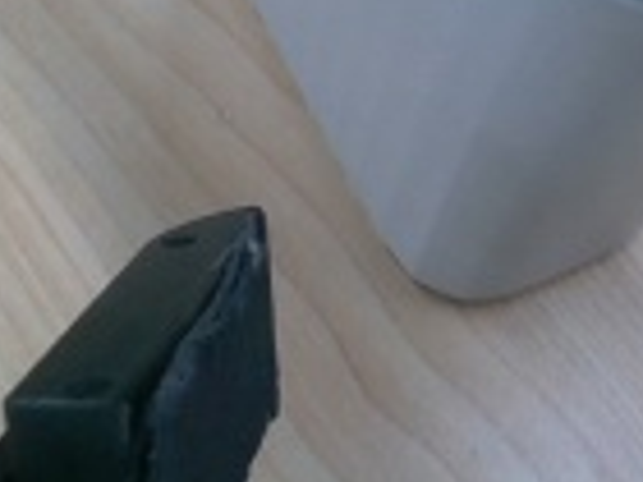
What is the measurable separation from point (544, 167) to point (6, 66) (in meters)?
0.13

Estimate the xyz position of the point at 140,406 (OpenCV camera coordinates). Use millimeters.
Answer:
(-12, 11, 71)

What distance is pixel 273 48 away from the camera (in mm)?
239

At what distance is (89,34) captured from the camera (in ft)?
0.77

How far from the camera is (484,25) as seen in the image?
5.48 inches

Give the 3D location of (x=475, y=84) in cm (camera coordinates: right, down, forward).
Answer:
(2.4, -2.4, 14.9)

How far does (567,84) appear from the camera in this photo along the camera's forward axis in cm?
13.6

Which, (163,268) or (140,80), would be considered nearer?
(163,268)

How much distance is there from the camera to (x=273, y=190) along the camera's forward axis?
0.22 meters

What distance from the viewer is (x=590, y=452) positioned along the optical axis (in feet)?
0.68

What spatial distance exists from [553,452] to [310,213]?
7.3 cm

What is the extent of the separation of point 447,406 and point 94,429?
146mm

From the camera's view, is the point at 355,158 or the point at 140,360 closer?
the point at 140,360

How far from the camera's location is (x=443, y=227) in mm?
187

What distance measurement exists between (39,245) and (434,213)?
81 mm

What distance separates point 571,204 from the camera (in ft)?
0.57
